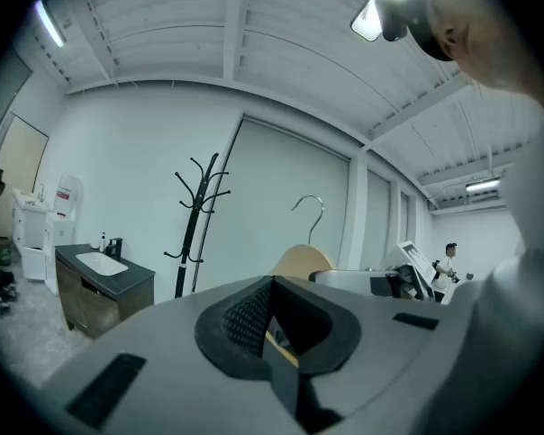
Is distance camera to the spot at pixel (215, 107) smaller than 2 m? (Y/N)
Y
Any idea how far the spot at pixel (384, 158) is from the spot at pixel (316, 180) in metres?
around 1.25 m
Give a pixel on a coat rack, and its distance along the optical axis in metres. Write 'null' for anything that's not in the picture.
(191, 229), 0.77 m
